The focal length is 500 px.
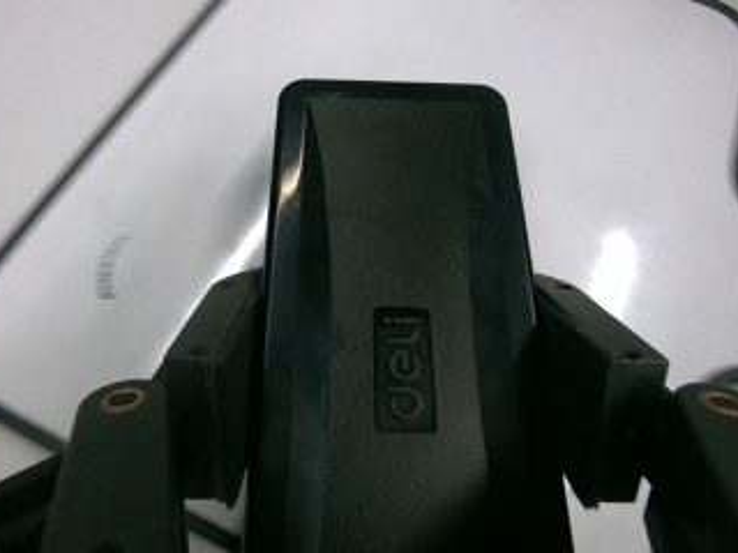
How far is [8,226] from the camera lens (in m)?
0.125

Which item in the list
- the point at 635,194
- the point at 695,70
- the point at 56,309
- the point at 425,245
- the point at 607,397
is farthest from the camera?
the point at 695,70

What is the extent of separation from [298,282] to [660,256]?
0.332 feet

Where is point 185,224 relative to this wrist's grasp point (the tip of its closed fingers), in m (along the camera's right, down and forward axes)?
(-0.051, -0.021, 0.012)

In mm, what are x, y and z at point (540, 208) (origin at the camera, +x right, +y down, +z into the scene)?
(46, -18, 136)

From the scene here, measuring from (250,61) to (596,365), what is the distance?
13.0 cm

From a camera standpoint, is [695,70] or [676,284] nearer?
[676,284]

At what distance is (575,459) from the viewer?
72 mm

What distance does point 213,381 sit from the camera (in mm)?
63

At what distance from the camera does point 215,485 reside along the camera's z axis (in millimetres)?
66

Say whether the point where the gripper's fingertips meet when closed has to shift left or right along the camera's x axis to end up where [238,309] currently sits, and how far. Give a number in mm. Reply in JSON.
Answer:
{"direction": "left", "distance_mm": 25}

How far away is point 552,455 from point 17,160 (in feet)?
0.491

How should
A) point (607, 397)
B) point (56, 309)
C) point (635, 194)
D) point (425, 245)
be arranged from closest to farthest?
point (607, 397) → point (425, 245) → point (56, 309) → point (635, 194)

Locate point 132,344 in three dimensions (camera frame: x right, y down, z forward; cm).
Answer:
(-5.5, 1.6, 11.3)

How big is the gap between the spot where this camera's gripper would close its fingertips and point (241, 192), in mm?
51

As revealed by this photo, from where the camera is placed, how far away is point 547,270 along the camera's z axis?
12.8 cm

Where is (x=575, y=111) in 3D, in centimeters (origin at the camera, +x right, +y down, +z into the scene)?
(6.1, -4.9, 15.0)

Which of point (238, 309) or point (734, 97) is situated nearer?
point (238, 309)

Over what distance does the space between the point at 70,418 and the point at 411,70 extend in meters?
0.130

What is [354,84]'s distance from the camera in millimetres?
99

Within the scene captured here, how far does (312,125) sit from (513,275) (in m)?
0.046

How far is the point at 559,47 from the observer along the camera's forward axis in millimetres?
161

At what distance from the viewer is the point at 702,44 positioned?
16.5 centimetres

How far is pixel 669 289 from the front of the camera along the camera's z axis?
0.129 metres

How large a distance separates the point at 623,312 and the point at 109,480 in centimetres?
11.8

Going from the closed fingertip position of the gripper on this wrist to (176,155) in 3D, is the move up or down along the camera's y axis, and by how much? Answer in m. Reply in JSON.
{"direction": "up", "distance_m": 0.041}

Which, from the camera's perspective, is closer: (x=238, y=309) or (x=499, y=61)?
(x=238, y=309)
